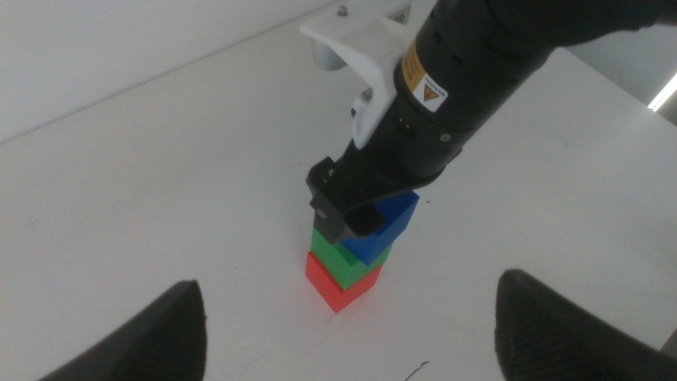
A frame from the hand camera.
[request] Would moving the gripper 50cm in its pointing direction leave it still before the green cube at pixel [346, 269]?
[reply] No.
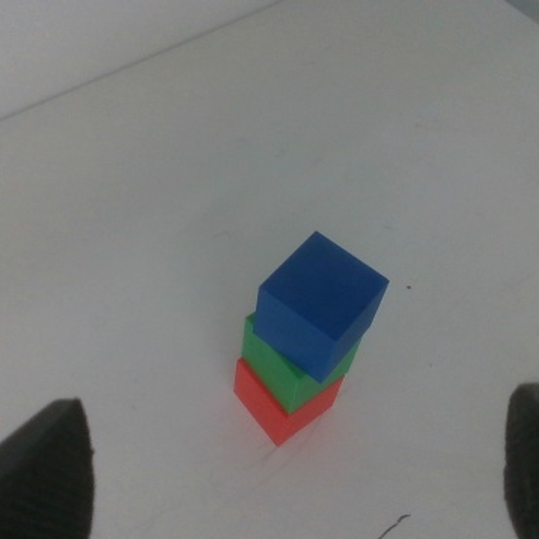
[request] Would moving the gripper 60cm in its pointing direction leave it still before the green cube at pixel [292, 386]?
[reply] No.
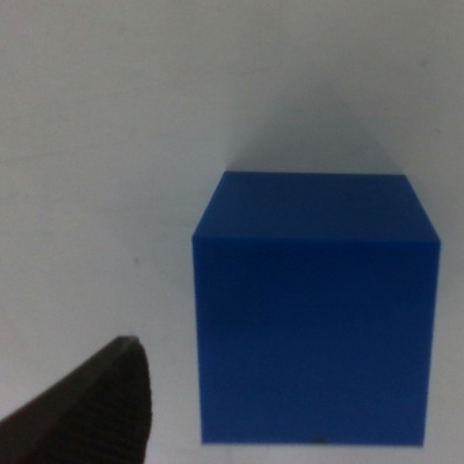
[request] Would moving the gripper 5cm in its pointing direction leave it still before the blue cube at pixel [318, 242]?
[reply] No.
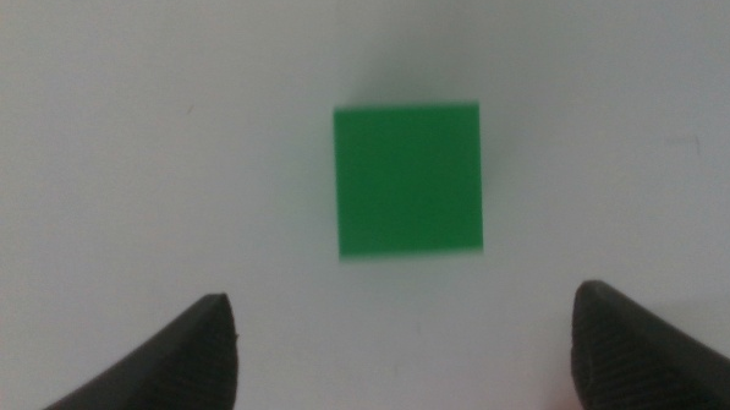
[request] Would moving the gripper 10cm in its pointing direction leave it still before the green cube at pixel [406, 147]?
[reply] No.
